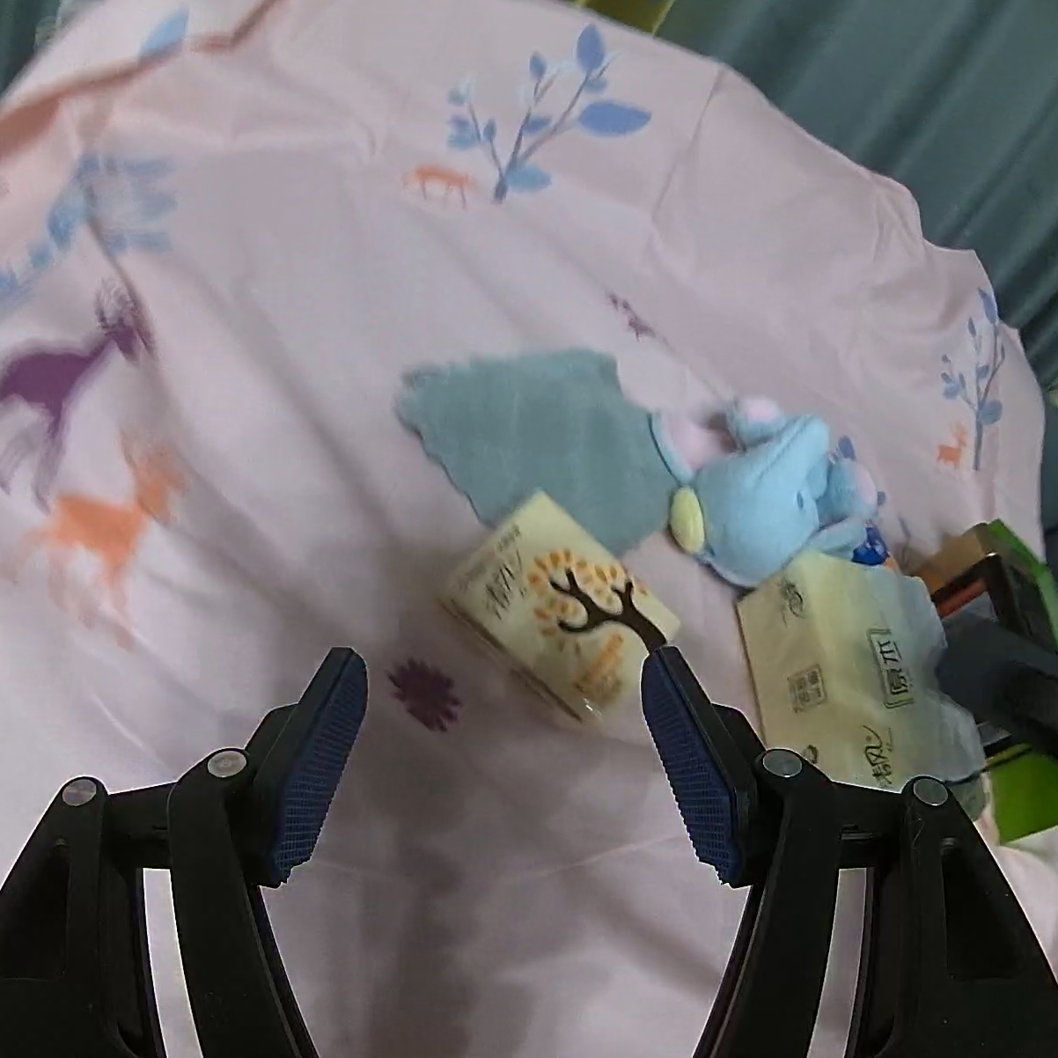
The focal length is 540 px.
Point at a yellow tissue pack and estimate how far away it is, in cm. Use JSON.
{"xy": [557, 606], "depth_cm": 17.6}
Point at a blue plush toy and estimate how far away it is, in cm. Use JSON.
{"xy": [767, 499], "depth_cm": 21.1}
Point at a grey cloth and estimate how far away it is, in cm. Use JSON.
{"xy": [513, 428], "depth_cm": 22.7}
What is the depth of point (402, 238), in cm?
29.7
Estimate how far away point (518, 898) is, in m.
0.141
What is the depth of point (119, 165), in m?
0.246
